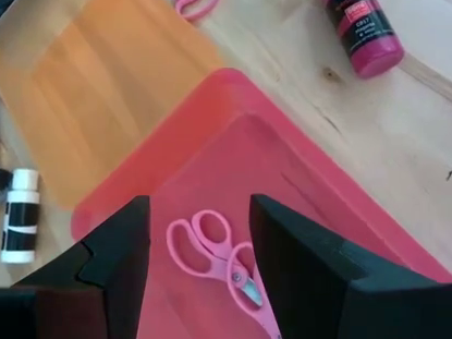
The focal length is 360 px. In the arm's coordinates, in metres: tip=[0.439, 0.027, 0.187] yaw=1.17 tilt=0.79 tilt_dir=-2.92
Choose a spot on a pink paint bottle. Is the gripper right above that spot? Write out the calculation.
Pink paint bottle: at (357, 26)
Where the gripper would land: (315, 234)
Gap right in the picture: about 0.048 m
Gap up in the picture: about 0.145 m
Picture right, in the arm's axes = (cos(yaw), sin(yaw)) = (cos(1.17), sin(1.17)) = (0.390, 0.921)
Picture up, in the arm's axes = (-sin(yaw), cos(yaw)) = (-0.921, 0.390)
Move = gap right * picture right + gap up * picture up = 0.048 * (0.390, 0.921) + 0.145 * (-0.921, 0.390) = (-0.115, 0.101) m
Goal = tip + move = (0.439, 0.027) + (-0.115, 0.101) = (0.324, 0.128) m
Distance to move = sqrt((-0.115)^2 + 0.101^2) = 0.153 m
Lined up (within 0.02 m)? 0.153 >= 0.02, so no
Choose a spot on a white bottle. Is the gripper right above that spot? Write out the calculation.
White bottle: at (21, 216)
Where the gripper would land: (315, 234)
Gap right in the picture: about -0.284 m
Gap up in the picture: about 0.022 m
Picture right, in the arm's axes = (cos(yaw), sin(yaw)) = (cos(1.17), sin(1.17)) = (0.390, 0.921)
Picture up, in the arm's axes = (-sin(yaw), cos(yaw)) = (-0.921, 0.390)
Move = gap right * picture right + gap up * picture up = -0.284 * (0.390, 0.921) + 0.022 * (-0.921, 0.390) = (-0.131, -0.253) m
Goal = tip + move = (0.439, 0.027) + (-0.131, -0.253) = (0.308, -0.226) m
Distance to move = sqrt((-0.131)^2 + (-0.253)^2) = 0.285 m
Lined up (within 0.02 m)? 0.285 >= 0.02, so no
